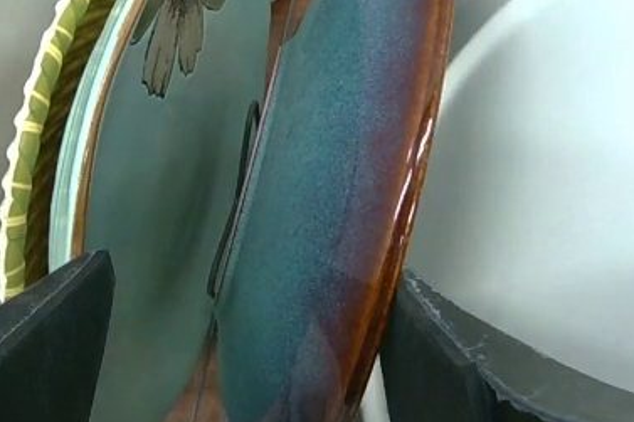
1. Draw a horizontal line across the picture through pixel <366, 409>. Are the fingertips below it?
No.
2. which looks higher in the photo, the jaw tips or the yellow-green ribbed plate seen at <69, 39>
The yellow-green ribbed plate seen at <69, 39>.
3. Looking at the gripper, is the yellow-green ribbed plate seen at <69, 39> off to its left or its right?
Left.
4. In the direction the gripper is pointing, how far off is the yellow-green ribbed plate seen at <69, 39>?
Approx. 5.0 cm.
